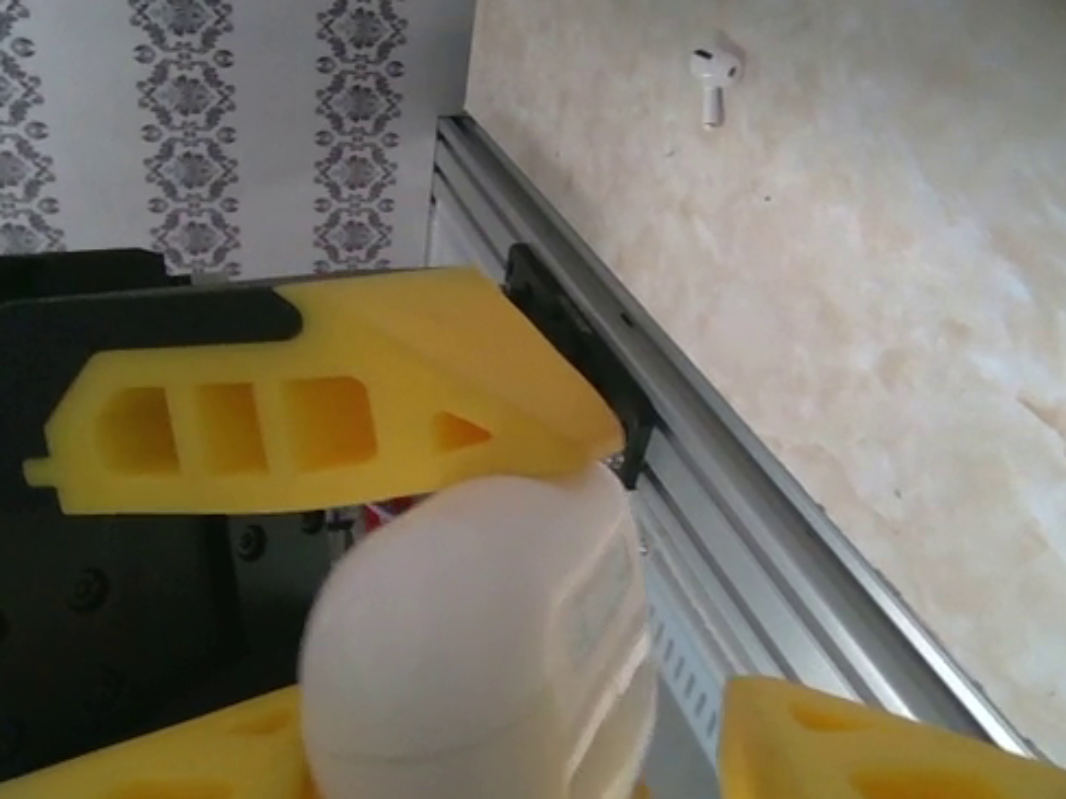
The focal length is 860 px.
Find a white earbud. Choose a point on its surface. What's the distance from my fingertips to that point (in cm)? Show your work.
Where the fingertips would meet: pixel (546, 717), depth ≈ 9.3 cm
White earbud: pixel (719, 66), depth ≈ 34.9 cm
Forward = object depth − fingertip depth = 34.9 − 9.3 = 25.6 cm
Right of the fingertips ≈ 7.2 cm
Down from the fingertips ≈ -16.8 cm
Straight-line distance = √(forward² + right² + down²) = √(25.6² + 7.2² + (-16.8)²) = 31.5 cm
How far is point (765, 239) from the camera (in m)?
0.343
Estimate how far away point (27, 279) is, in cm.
12.6
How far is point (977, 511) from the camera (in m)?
0.259
